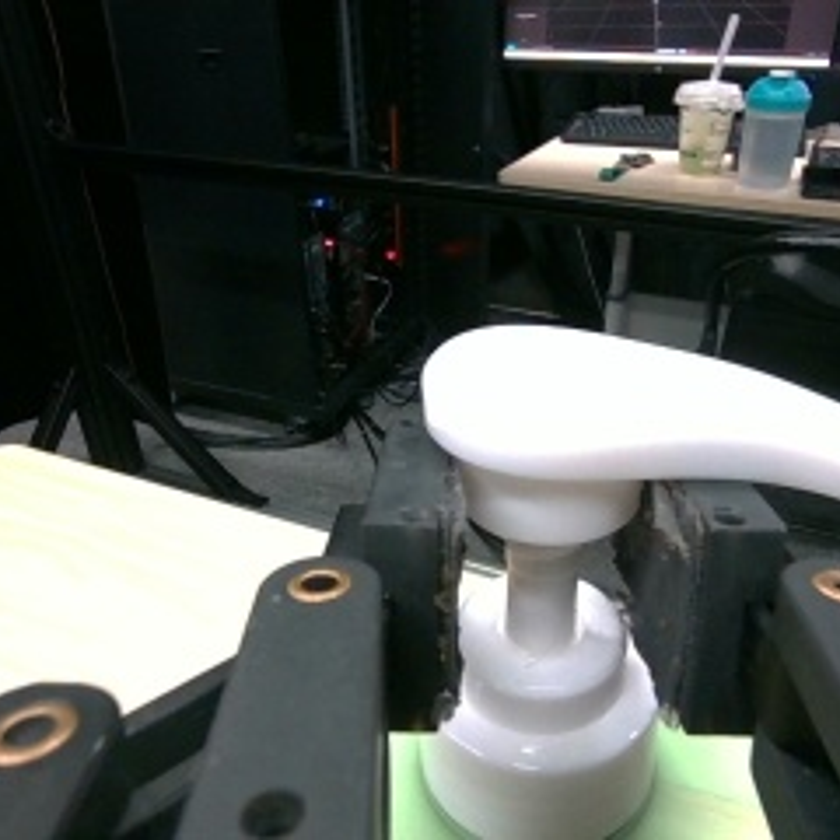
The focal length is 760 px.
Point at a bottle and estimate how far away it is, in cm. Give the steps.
Position in the image: (778, 99)
Endpoints: (768, 186), (781, 71)
Span in the image = √((781 − 768)² + (186 − 71)²) = 116 px
Actual span ≈ 15.6 cm
Distance = focal length × actual span ÷ span in the image = 760 × 15.6 ÷ 116 = 102.2 cm
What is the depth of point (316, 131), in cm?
206.6
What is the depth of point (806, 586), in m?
0.071
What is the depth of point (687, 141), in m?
1.187
